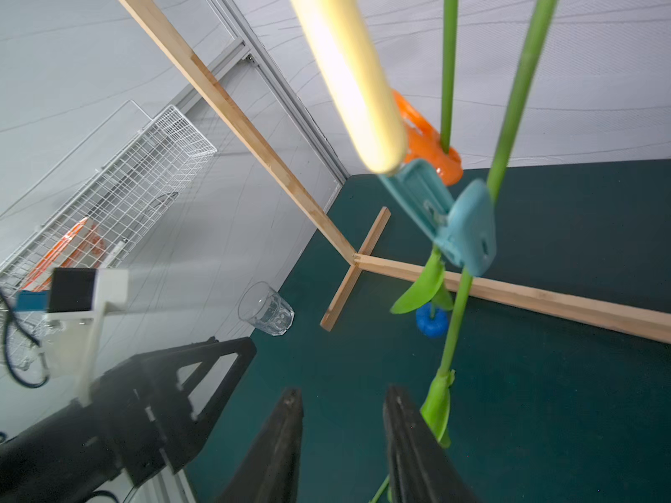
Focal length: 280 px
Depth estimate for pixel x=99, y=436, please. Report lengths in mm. Roughly 181 mm.
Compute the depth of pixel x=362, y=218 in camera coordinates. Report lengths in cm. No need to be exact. 69 cm, roughly.
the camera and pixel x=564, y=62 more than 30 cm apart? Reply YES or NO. YES
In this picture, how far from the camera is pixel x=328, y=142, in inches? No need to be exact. 30 in or so.
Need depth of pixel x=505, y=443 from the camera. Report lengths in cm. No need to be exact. That's 31 cm.
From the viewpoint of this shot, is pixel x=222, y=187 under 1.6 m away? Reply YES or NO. YES
